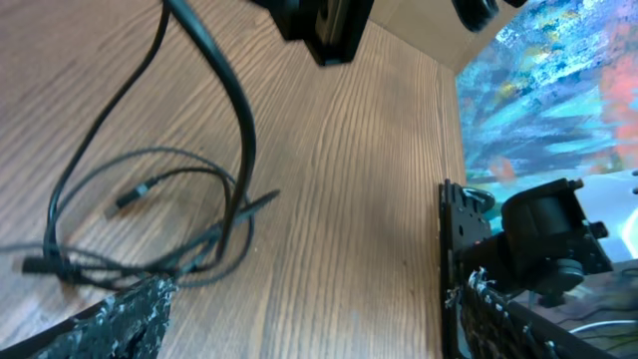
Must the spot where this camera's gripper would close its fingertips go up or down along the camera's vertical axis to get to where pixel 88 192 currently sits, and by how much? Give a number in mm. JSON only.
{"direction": "up", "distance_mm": 23}

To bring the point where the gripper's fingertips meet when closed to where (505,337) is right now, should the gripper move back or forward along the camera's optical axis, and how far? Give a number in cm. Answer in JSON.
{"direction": "back", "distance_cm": 2.1}

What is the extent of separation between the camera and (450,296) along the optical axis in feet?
1.204

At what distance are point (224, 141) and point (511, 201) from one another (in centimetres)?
31.3

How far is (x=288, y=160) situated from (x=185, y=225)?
0.148 meters

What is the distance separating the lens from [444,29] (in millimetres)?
721

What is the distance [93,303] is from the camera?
0.796 feet

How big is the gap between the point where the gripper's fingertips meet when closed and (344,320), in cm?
24.9

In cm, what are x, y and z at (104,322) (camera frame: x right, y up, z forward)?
(-4.5, -3.0, 6.7)

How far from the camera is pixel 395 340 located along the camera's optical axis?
0.331 m

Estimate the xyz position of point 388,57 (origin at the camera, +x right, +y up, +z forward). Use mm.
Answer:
(142, 255, 668)

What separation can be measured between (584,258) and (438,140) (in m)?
0.335

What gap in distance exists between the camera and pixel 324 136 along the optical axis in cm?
45.4

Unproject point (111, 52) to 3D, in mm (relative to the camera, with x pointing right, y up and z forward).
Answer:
(-245, 151, 377)

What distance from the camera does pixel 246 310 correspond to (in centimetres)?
28.6

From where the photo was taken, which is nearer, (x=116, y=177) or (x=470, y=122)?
(x=116, y=177)

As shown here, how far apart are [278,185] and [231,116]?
0.109 meters

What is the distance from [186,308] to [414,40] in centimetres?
72.6

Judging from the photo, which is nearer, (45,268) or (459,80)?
(45,268)

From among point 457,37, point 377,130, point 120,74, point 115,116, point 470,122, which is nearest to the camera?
point 115,116

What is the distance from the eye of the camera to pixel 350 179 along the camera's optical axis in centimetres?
42.9

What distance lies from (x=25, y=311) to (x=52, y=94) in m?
0.210

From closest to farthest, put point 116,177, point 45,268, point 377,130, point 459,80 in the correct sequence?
point 45,268
point 116,177
point 377,130
point 459,80

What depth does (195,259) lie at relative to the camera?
0.292 metres

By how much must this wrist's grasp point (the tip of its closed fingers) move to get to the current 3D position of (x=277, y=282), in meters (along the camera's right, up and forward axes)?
(-0.040, -0.065, 0.217)

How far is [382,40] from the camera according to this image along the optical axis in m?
0.701

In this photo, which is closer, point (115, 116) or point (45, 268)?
point (45, 268)
